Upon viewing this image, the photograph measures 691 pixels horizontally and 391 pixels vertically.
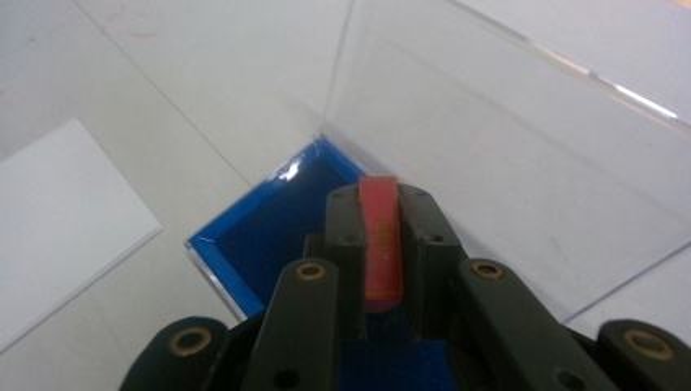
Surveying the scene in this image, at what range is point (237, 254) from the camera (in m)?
0.16

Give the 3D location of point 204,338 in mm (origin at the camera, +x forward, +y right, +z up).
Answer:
(58, -23, -24)

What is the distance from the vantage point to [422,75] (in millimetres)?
223

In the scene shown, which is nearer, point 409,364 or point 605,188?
point 409,364

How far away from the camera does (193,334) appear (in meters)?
0.06

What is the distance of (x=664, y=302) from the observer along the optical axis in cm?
15.4

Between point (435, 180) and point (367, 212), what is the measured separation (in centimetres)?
9.8

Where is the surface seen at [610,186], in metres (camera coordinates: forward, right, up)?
(0.181, 0.136, 0.004)

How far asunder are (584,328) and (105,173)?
25.3 centimetres

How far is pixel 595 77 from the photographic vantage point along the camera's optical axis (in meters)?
0.22

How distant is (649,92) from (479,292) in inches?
8.94

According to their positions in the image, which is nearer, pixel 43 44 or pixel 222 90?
pixel 222 90

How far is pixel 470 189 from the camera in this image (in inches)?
7.23

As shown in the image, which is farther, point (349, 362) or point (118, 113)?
point (118, 113)

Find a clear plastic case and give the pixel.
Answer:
[245,237]

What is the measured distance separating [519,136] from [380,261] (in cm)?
14.7

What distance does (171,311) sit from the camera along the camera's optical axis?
16.2 cm

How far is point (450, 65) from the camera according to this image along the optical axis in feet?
0.74
